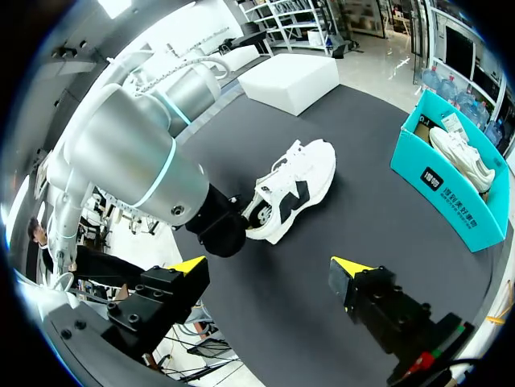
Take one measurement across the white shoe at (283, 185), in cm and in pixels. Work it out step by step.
Physical size ≈ 11.7 cm
Edge pixels: (270, 171), (306, 208)
Size in the image = √((306 − 270)² + (208 − 171)²) = 52 px
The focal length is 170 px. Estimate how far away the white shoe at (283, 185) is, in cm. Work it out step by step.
Depth = focal length × physical size / size in the image = 170 × 11.7 / 52 = 38.2 cm
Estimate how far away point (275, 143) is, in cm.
57.9
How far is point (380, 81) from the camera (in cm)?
153.3
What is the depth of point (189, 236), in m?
0.551
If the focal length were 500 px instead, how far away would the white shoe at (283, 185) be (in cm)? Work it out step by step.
Depth = focal length × physical size / size in the image = 500 × 11.7 / 52 = 112.5 cm
